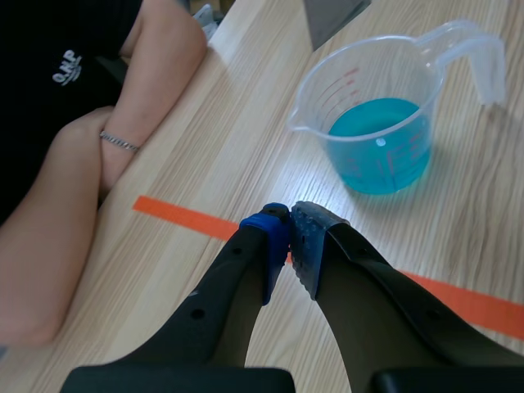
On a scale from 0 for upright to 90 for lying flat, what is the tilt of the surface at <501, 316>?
90°
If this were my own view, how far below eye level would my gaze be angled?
49°
